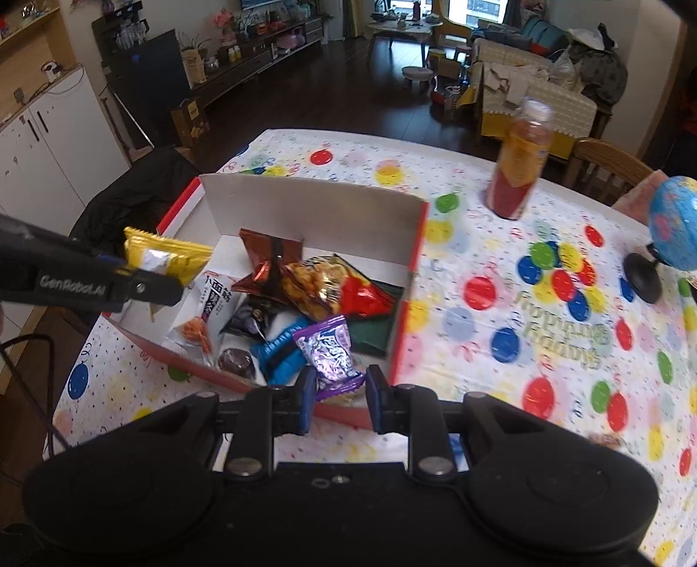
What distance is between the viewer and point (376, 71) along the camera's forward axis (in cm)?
263.8

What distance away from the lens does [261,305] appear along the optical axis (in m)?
0.342

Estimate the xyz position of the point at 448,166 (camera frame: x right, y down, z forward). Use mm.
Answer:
(184, -226, 512)

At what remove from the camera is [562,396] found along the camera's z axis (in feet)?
0.965

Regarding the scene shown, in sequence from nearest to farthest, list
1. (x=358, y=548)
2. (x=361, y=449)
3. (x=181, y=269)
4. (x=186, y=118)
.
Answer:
(x=358, y=548), (x=181, y=269), (x=361, y=449), (x=186, y=118)

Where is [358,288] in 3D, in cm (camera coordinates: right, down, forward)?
(1.6, -0.9, 32.5)

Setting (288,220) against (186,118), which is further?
(186,118)

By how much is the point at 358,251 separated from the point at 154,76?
219.2 cm

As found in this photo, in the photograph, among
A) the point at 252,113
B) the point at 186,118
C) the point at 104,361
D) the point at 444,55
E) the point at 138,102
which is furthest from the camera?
the point at 444,55

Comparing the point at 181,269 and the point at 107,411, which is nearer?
the point at 181,269

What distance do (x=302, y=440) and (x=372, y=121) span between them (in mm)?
2204

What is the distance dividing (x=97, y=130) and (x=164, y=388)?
1.906 metres

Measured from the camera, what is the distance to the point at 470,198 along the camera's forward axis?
1.543 ft

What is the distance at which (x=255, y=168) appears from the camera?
535 millimetres

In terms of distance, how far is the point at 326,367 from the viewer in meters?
0.152

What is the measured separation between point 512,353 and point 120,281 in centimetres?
36.5

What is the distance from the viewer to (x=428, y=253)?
41.0cm

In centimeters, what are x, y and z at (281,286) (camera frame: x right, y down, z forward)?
(-6.5, -1.1, 34.4)

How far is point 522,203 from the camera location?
410 mm

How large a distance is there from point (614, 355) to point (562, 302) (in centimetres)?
10.8

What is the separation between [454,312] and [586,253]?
0.273m

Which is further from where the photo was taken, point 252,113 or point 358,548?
point 252,113

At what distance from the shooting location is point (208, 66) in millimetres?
2024
